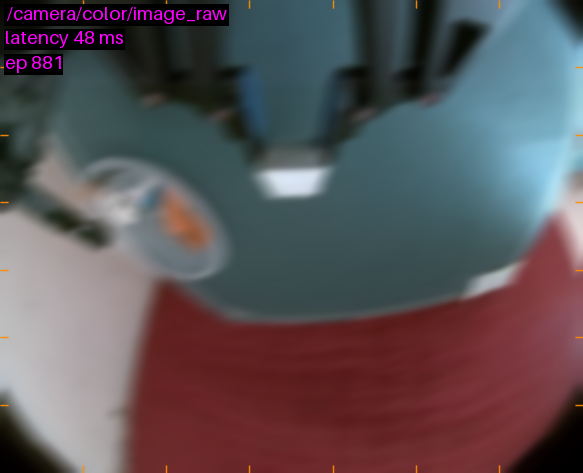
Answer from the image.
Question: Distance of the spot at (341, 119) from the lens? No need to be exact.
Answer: 77 mm.

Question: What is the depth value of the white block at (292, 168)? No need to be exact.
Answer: 101 mm.

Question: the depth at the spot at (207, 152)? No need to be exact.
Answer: 208 mm.

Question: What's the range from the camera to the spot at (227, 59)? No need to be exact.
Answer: 142 mm.

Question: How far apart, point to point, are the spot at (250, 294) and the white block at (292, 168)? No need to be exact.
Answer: 367 mm.

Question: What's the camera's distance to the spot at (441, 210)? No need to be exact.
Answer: 226 mm.

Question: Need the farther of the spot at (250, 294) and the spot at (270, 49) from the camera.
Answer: The spot at (250, 294).

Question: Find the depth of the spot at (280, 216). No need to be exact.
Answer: 261 mm.

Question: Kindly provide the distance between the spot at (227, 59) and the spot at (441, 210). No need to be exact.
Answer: 274 mm.

